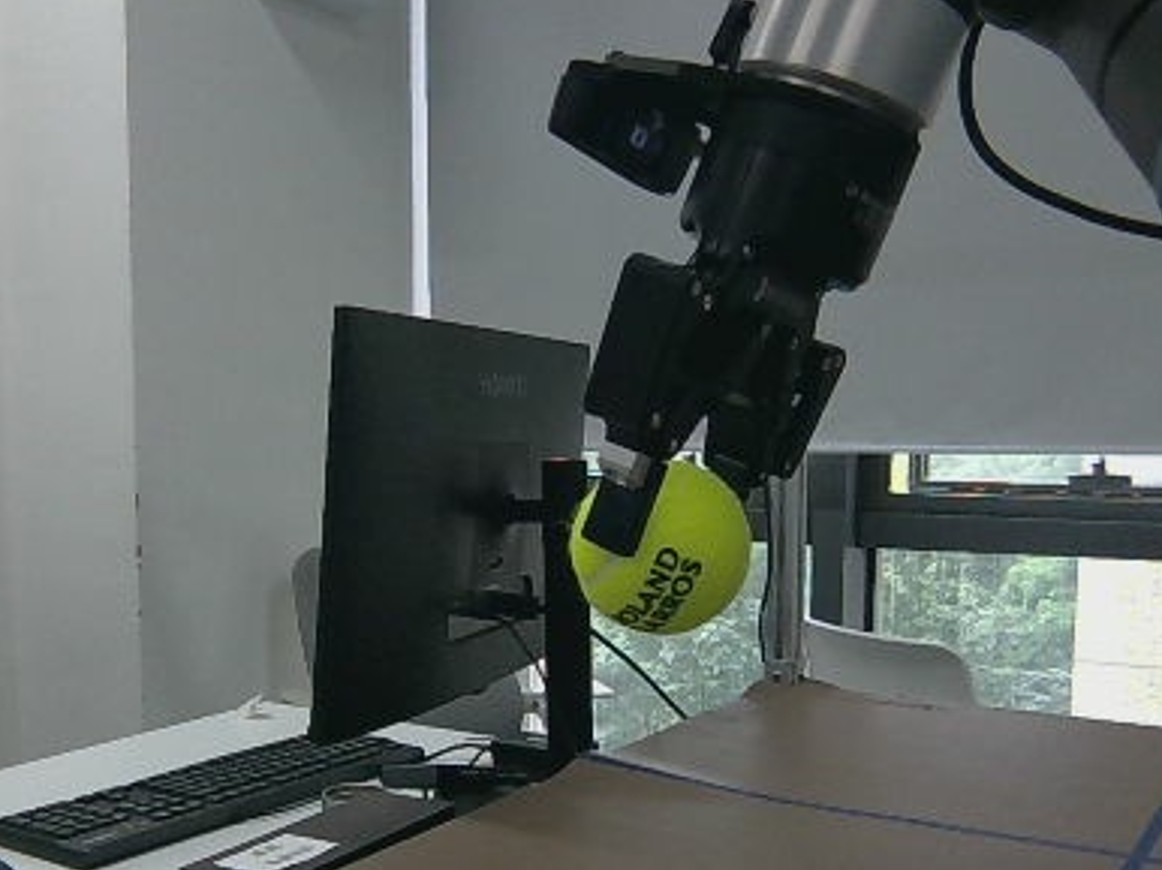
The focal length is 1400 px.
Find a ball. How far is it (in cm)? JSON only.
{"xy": [687, 567], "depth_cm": 49.7}
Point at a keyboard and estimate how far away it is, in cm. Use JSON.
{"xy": [112, 823], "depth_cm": 121.1}
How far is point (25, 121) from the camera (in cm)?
227.3
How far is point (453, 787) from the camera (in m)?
1.21
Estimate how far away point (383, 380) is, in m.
1.02
